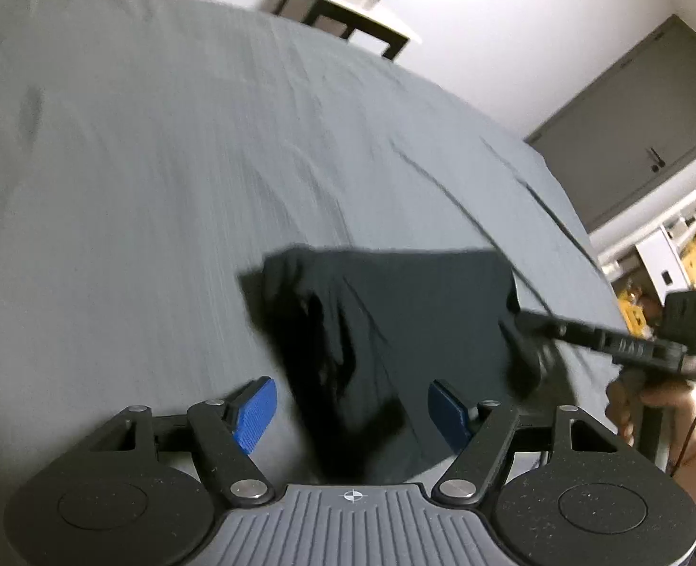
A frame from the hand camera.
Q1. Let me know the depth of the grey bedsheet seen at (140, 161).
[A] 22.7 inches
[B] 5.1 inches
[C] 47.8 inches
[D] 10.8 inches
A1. [B]

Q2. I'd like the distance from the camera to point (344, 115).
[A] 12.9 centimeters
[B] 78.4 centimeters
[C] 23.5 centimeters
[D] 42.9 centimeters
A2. [C]

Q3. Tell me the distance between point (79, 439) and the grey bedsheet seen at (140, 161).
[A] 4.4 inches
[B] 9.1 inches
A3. [A]

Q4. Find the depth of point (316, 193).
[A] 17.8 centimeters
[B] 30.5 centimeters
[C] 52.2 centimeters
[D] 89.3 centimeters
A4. [A]

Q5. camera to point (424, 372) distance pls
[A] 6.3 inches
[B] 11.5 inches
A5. [A]

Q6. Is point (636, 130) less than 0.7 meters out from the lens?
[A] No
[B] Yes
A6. [A]

